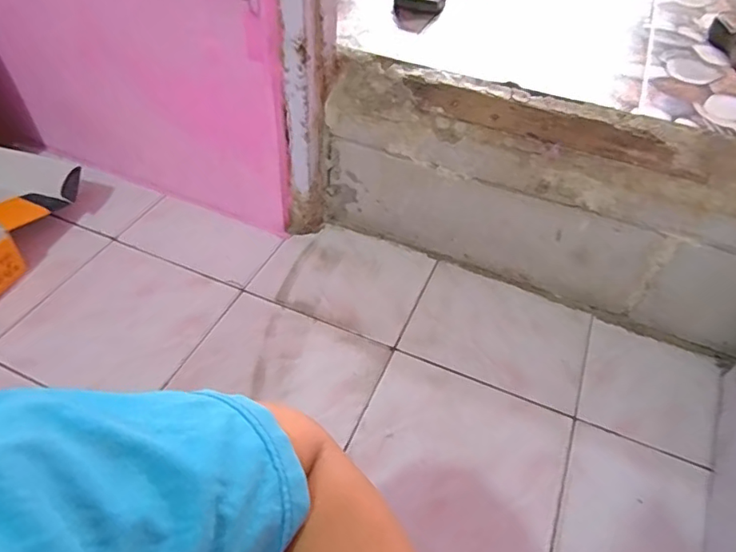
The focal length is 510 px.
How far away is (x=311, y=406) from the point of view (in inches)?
31.21

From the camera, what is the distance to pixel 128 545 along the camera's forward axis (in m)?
0.174

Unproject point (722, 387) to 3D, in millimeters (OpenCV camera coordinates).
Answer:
(554, 175, 809)

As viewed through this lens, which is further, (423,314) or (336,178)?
(336,178)

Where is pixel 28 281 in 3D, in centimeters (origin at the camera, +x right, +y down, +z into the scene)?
(-62.8, 1.0, 94.5)

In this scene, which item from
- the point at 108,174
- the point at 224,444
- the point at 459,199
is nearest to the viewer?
the point at 224,444

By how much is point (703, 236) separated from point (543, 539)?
1.631ft

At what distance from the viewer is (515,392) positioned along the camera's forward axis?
2.661 ft

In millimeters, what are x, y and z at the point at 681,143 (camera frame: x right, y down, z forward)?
(458, -194, 756)

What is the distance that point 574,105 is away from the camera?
0.807 meters

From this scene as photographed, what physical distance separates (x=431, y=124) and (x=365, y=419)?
48.4 centimetres

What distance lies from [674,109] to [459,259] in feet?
1.384

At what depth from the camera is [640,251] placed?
0.833 metres

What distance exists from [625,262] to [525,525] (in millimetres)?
448

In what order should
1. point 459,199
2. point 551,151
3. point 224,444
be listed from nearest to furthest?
point 224,444 → point 551,151 → point 459,199

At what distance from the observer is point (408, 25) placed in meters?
1.004

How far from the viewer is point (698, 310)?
866 mm

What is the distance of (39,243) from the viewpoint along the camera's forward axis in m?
0.998

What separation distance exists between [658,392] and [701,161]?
371 millimetres

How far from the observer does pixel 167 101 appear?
1.036 meters

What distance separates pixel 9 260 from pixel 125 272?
192mm

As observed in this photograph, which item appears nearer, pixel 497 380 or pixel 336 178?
pixel 497 380

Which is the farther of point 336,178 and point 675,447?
point 336,178
